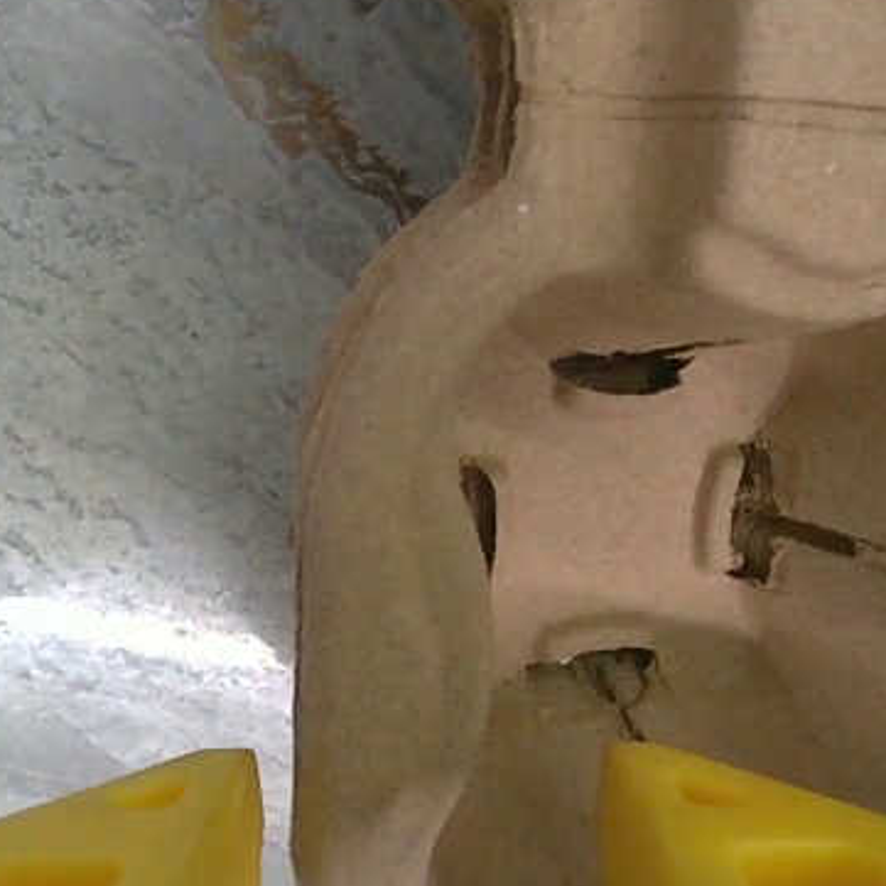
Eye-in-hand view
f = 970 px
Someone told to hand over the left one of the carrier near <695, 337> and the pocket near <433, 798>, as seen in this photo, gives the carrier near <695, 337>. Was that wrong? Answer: Yes.
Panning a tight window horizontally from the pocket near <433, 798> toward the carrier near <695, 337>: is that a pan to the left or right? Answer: Right.
